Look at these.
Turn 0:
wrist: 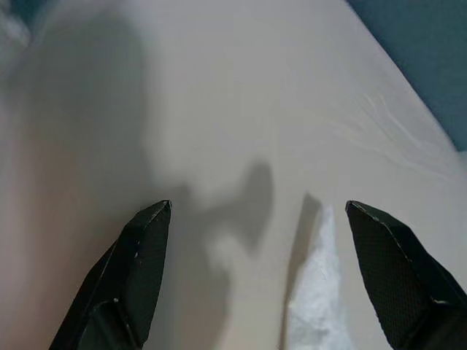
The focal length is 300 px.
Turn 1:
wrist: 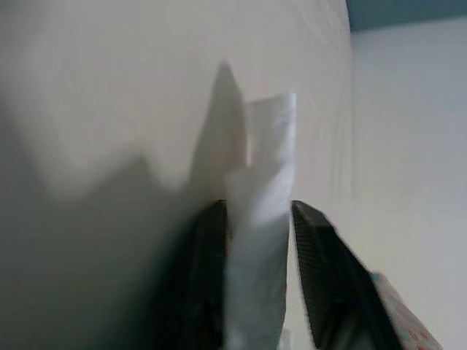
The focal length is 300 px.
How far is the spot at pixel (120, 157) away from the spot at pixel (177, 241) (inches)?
I get 1.2 inches.
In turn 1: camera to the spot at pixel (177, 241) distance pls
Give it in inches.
Depth: 3.4 inches.
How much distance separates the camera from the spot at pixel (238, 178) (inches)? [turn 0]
Looks like 5.6 inches.
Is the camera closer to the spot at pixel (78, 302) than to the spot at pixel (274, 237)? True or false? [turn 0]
true
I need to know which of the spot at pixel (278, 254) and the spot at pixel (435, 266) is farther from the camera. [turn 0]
the spot at pixel (278, 254)
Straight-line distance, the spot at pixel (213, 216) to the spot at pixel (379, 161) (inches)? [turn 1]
roughly 33.6 inches
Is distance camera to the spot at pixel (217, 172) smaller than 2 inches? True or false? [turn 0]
false
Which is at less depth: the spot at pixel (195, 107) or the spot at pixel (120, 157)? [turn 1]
The spot at pixel (120, 157) is in front.
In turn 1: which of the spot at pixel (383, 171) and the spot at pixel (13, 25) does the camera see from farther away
The more distant is the spot at pixel (383, 171).
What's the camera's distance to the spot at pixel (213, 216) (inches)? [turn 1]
About 3.3 inches.
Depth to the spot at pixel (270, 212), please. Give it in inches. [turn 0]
Roughly 6.0 inches.
